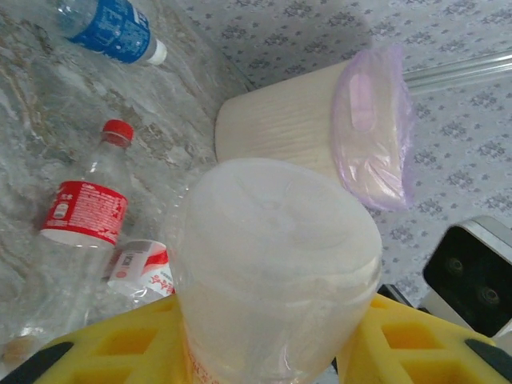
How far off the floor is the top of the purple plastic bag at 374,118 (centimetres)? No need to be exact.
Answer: It reaches 31 centimeters.
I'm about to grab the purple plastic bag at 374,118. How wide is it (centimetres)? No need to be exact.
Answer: Approximately 11 centimeters.
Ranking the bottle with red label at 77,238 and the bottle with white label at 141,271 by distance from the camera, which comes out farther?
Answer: Probably the bottle with white label.
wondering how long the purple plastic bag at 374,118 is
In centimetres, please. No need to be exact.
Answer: Probably 24 centimeters.
